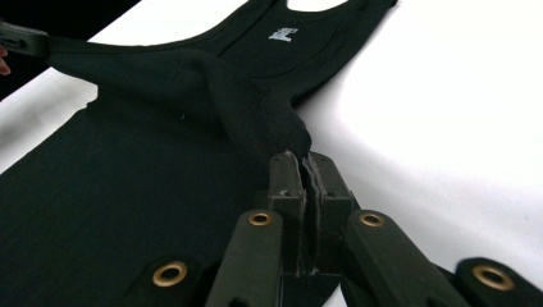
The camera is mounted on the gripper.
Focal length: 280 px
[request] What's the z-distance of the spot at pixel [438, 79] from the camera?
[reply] roughly 212 mm
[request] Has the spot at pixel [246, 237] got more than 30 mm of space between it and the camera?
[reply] yes
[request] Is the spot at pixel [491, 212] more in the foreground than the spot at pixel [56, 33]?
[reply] yes
